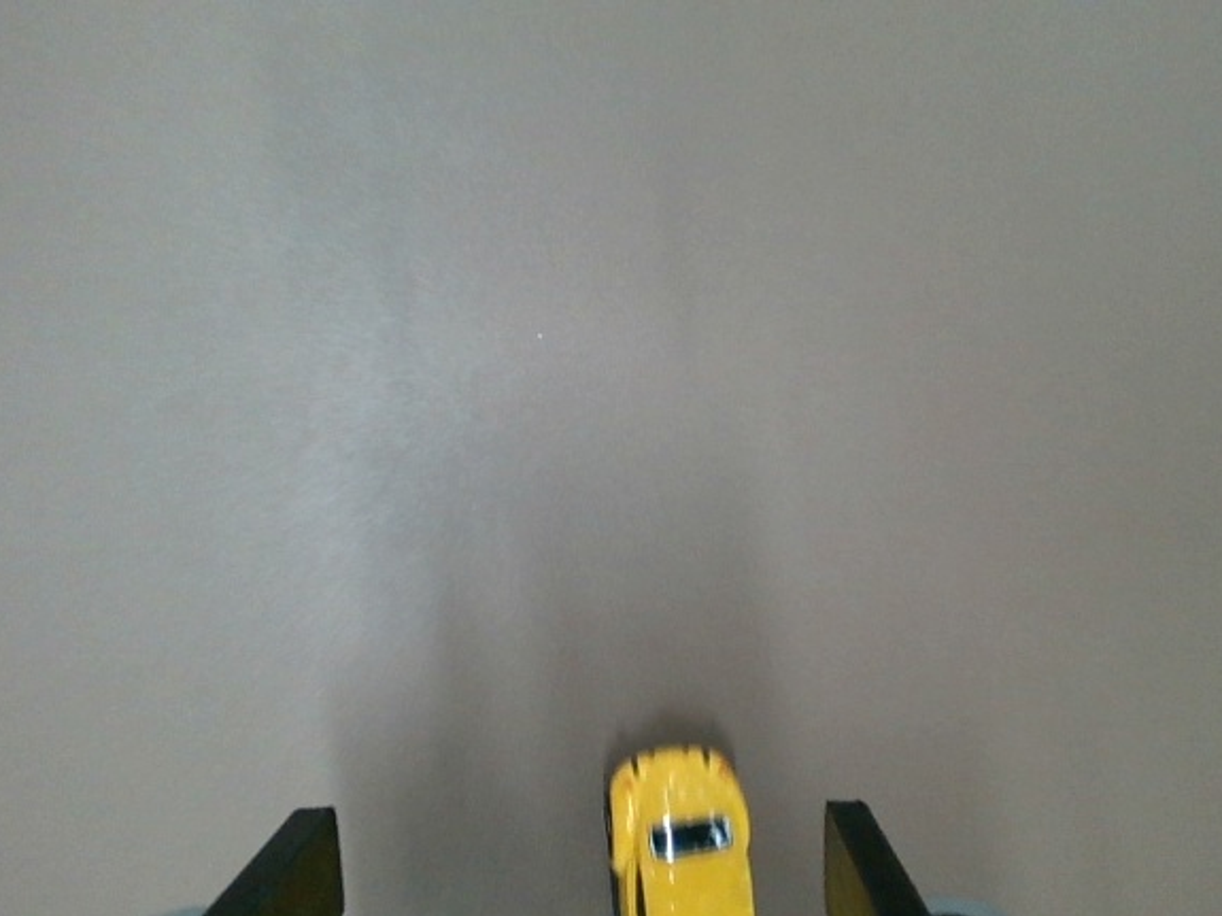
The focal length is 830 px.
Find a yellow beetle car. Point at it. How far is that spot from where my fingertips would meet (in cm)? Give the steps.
Where the fingertips would meet: at (584, 812), depth ≈ 16.4 cm
Yellow beetle car: at (679, 827), depth ≈ 24.9 cm
Forward = object depth − fingertip depth = 24.9 − 16.4 = 8.5 cm
Right of the fingertips ≈ 2.3 cm
Down from the fingertips ≈ 3.6 cm
Straight-line distance = √(forward² + right² + down²) = √(8.5² + 2.3² + 3.6²) = 9.5 cm
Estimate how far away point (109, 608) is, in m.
0.263
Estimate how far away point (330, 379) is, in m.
0.278
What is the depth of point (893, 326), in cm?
31.5
